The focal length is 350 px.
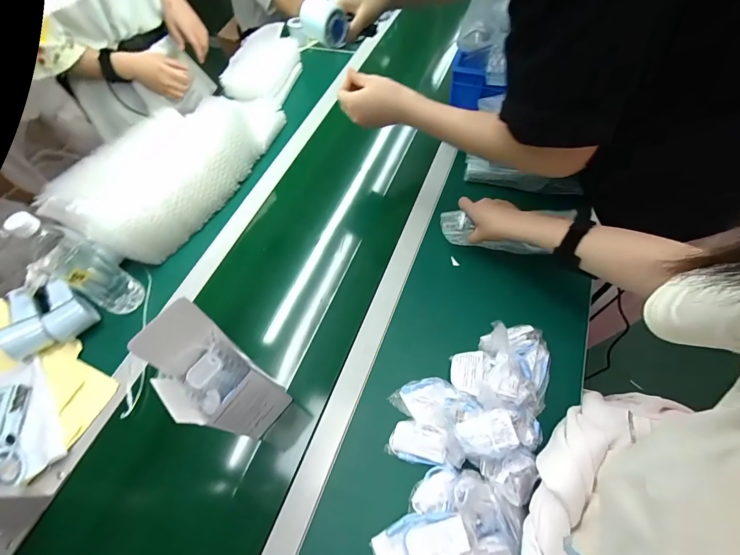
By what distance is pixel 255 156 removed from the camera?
79.1 centimetres

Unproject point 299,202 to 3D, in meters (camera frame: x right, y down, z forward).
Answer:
(-0.207, -0.220, 1.020)

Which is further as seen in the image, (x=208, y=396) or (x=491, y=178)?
(x=491, y=178)

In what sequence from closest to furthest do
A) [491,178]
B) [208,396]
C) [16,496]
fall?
[208,396]
[16,496]
[491,178]

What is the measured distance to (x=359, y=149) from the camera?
0.838 meters

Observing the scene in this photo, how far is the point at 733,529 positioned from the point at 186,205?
767mm

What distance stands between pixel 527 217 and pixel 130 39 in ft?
3.118

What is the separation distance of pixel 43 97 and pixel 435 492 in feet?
5.951

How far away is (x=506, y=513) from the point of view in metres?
0.403

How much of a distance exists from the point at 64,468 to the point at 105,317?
23.9 centimetres

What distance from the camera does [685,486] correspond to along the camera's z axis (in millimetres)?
200

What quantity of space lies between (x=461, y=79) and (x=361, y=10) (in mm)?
216

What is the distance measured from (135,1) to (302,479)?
1.031 meters

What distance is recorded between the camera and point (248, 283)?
3.790 feet

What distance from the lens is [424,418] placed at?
0.486m

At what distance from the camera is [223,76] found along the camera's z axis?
862mm

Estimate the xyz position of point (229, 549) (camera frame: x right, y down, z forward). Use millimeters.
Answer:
(-380, 735, 939)

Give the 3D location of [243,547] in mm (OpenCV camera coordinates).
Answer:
(-350, 747, 962)

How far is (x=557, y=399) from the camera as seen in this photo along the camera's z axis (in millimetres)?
629

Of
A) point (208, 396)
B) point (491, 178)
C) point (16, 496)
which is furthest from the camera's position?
point (491, 178)

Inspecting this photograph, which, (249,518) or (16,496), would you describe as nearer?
(16,496)

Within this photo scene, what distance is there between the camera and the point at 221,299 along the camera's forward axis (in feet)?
3.751

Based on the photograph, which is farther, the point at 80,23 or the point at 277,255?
the point at 277,255
